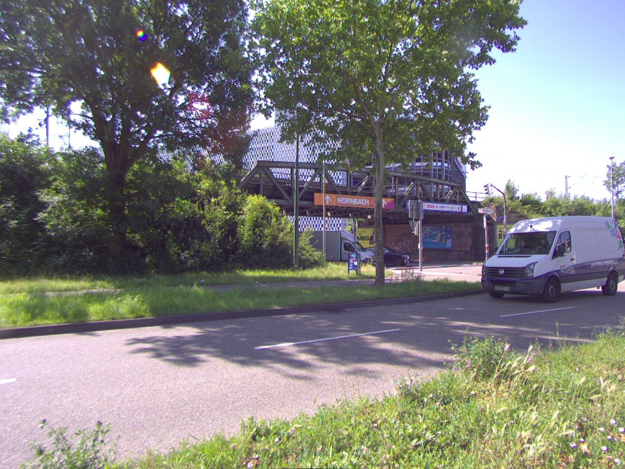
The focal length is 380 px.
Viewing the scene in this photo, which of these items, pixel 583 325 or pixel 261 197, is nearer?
pixel 583 325

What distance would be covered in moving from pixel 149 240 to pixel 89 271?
3.30 meters

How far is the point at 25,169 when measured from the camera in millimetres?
20082

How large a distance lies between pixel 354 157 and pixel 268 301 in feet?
27.2

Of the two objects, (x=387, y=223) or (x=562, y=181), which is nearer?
(x=387, y=223)

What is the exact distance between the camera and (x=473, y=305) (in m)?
10.3

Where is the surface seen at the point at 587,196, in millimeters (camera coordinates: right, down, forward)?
(35752, -4761, 50006)

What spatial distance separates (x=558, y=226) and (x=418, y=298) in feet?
16.6

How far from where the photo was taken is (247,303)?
384 inches

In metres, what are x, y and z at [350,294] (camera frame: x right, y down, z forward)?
(1.09, 1.68, 11.20)

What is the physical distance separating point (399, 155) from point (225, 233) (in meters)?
11.2

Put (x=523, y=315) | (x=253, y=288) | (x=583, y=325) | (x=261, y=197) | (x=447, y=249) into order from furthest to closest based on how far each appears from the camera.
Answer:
1. (x=447, y=249)
2. (x=261, y=197)
3. (x=253, y=288)
4. (x=523, y=315)
5. (x=583, y=325)

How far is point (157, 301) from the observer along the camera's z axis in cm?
874

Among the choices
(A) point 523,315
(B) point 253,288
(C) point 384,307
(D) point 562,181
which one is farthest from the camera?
(D) point 562,181

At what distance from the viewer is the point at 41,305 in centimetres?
796

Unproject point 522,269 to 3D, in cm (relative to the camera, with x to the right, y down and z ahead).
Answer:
(646, 103, 1181)

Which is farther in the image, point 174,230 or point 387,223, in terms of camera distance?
point 387,223

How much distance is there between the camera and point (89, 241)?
1959cm

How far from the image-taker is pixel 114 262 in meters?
18.7

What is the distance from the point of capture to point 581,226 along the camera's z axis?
1268 cm

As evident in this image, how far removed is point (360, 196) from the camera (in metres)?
36.4

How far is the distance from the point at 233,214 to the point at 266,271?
17.9ft

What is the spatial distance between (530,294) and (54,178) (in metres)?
23.3
